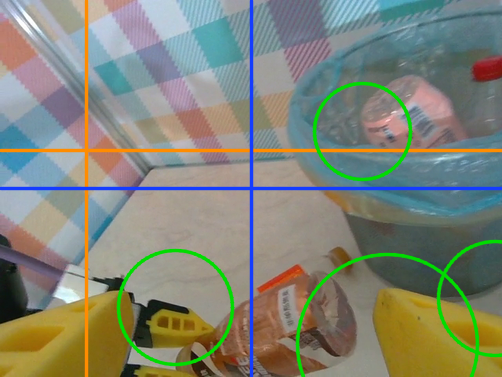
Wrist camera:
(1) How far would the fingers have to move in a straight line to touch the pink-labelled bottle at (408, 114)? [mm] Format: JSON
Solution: {"estimate_mm": 228}
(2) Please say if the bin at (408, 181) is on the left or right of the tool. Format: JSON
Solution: {"estimate": "right"}
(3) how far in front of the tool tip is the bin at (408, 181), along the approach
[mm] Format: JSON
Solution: {"estimate_mm": 152}
